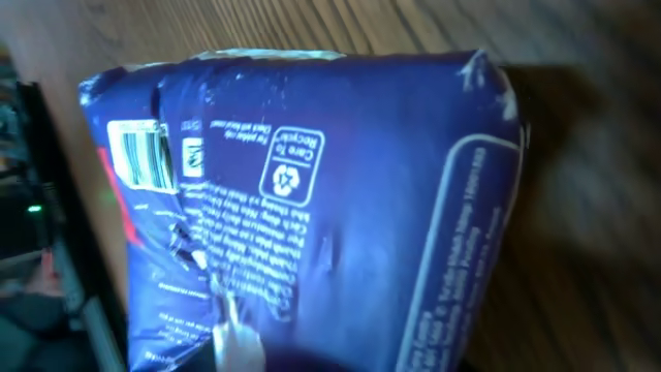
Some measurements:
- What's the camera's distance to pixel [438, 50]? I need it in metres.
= 0.098
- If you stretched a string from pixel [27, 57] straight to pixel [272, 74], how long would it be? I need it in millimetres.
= 469
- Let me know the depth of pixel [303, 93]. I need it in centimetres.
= 6.5
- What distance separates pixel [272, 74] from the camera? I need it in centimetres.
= 7.0
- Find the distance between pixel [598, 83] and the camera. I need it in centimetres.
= 7.7
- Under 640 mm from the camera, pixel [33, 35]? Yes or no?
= Yes.
